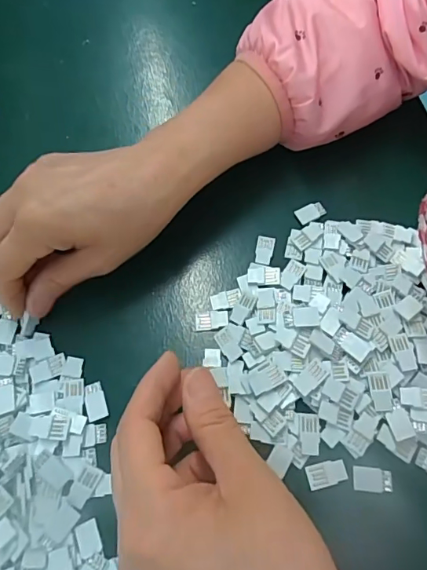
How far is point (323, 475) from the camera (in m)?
0.243
